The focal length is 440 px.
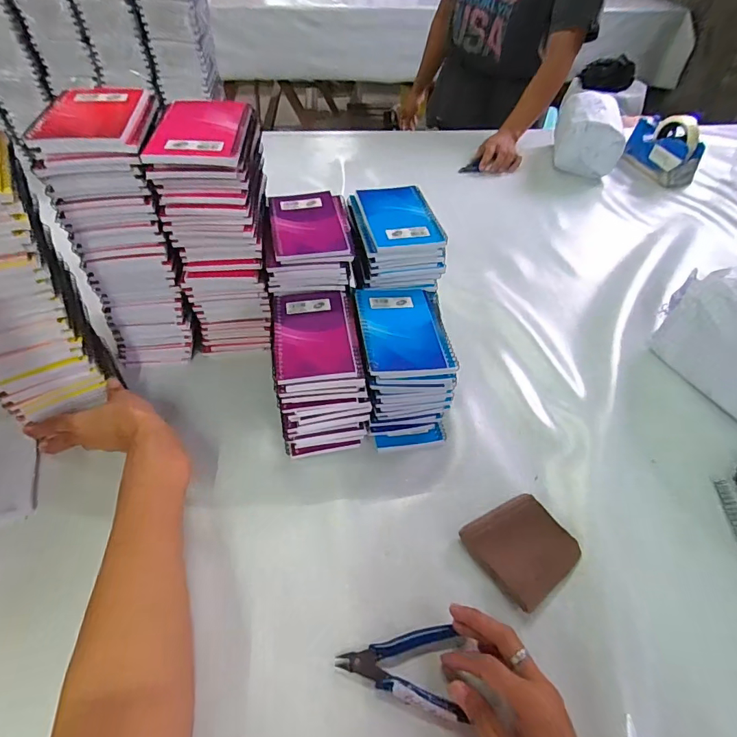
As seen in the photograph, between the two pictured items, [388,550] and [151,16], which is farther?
[151,16]

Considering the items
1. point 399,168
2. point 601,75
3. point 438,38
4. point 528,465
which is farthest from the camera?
point 601,75

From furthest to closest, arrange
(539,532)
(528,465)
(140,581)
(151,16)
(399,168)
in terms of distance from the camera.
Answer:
(399,168) → (151,16) → (528,465) → (539,532) → (140,581)

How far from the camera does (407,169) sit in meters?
1.04

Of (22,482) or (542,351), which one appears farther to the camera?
(542,351)

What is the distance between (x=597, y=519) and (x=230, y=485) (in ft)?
1.29

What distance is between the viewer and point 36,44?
0.82 m

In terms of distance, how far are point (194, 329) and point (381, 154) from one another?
0.72m

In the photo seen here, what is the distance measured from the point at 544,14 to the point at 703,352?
99.1 centimetres

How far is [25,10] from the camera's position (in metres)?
0.78

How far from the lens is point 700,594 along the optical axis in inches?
16.66

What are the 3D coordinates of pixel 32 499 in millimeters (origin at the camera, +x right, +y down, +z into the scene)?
(-354, 139, 469)

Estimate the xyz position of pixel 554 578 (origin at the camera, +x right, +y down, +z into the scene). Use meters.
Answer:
(0.179, 0.203, 0.429)

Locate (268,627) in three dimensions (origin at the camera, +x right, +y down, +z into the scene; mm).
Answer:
(-90, 233, 401)

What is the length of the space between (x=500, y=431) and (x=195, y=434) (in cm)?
37.5

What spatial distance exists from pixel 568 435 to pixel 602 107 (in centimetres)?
84.0

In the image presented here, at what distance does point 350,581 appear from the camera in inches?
16.84

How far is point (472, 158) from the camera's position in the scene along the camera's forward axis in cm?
102.2

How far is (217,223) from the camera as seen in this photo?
1.559 feet

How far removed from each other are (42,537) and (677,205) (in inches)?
47.30

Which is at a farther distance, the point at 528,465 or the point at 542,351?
the point at 542,351

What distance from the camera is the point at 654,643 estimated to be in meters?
0.40

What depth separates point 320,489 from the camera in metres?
0.49
